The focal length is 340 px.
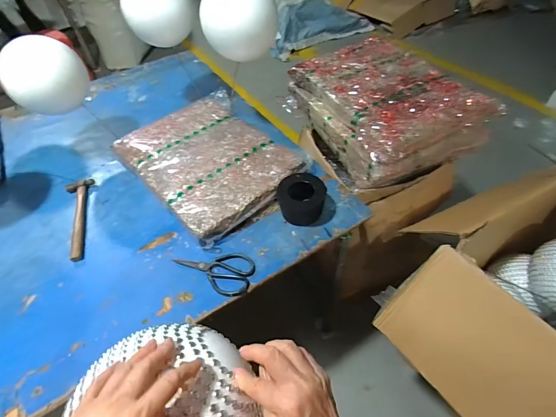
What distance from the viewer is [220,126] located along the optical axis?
1.063 meters

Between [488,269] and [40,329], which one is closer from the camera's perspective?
[40,329]

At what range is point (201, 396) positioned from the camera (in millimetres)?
304

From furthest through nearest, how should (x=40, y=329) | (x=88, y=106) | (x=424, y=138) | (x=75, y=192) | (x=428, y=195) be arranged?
(x=88, y=106) → (x=428, y=195) → (x=75, y=192) → (x=424, y=138) → (x=40, y=329)

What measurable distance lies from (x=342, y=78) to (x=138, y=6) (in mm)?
620

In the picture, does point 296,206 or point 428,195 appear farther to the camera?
point 428,195

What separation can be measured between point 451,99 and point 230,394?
0.945 meters

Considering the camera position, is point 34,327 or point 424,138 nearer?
point 34,327

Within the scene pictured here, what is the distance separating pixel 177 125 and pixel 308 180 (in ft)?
1.657

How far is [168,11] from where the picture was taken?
3.076 feet

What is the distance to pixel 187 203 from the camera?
2.734ft

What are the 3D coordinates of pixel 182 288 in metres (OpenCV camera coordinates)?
(-0.209, 0.175, 0.738)

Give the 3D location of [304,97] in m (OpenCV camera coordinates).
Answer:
(0.088, -0.372, 1.121)

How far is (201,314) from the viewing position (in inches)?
27.39

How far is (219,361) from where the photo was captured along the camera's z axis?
0.339m

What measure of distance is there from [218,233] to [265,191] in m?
0.156

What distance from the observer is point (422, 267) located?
0.788 meters

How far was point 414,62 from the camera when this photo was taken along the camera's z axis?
110.1 centimetres

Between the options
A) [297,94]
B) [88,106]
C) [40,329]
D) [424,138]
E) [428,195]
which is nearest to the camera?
[40,329]

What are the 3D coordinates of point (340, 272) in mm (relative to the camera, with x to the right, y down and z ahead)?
(201, 205, 1078)

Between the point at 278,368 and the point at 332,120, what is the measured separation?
843 mm

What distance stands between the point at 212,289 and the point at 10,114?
1233mm

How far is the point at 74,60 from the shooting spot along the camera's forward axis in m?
0.901
